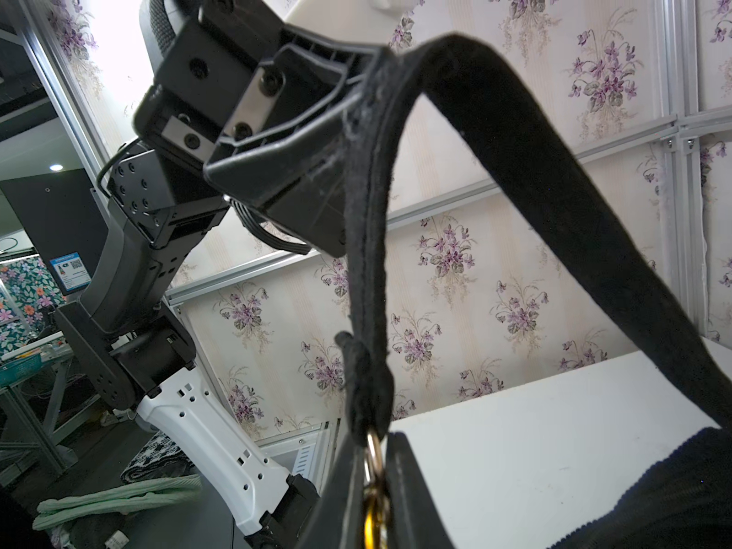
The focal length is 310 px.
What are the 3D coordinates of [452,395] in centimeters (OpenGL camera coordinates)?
(19.9, -25.8, -70.2)

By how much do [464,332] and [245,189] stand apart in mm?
631

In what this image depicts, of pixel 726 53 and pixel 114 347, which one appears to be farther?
pixel 726 53

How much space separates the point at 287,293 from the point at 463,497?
0.461 m

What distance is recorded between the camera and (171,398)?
1.161ft

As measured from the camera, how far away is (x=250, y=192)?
10.7 centimetres

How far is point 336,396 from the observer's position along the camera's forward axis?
2.340 ft

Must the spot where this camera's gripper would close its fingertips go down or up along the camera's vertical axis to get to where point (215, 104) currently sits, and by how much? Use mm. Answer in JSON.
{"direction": "up", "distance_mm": 109}

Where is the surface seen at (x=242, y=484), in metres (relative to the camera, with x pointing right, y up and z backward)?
(-0.144, -0.228, -0.362)

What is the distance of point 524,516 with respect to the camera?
1.358 feet

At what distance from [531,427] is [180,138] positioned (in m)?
0.622

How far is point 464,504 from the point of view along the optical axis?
0.456 m

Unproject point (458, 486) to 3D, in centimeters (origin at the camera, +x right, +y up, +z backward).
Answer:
(14.6, -30.9, -48.2)

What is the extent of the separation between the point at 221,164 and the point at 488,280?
24.22 inches

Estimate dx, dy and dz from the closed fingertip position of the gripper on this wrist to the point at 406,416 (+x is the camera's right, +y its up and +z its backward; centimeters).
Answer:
(9.4, -25.7, -62.2)

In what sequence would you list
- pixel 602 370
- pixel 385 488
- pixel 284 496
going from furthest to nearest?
pixel 602 370, pixel 284 496, pixel 385 488

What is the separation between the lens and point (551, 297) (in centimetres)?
63.9

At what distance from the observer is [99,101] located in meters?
0.564

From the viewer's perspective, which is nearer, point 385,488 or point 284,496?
point 385,488

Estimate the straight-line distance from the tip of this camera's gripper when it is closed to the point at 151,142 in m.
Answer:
0.130

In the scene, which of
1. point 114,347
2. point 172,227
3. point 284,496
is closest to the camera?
point 172,227

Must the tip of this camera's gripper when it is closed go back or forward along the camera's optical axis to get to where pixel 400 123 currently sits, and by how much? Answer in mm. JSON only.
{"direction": "back", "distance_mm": 32}

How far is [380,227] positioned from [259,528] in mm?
414

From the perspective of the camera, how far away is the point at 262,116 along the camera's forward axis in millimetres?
108

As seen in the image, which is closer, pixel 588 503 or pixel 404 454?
pixel 404 454

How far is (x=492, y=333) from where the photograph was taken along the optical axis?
26.12 inches

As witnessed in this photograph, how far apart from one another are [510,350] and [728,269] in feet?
1.292
